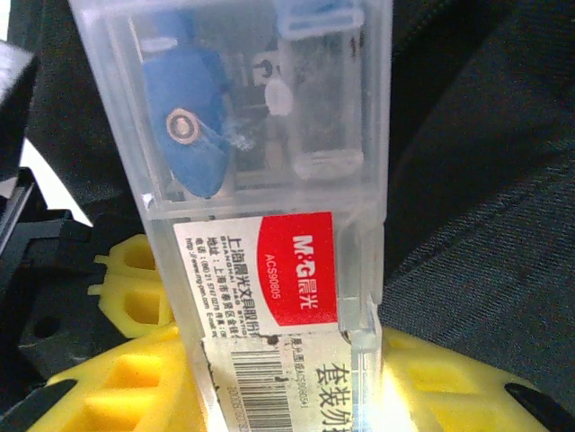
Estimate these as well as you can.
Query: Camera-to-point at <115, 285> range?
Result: That's 3.9 in.
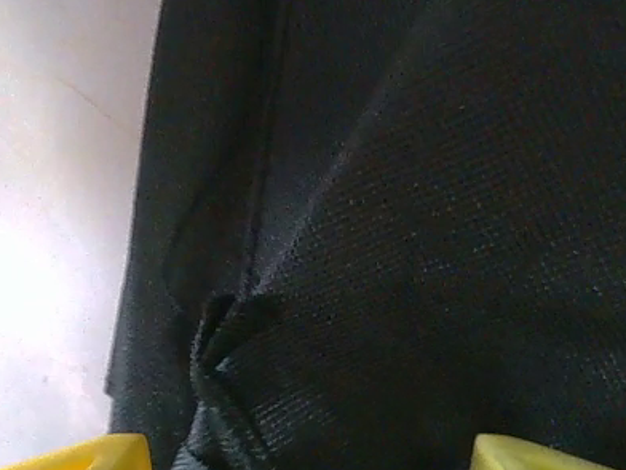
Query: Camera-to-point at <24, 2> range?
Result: That's 7.0 in.
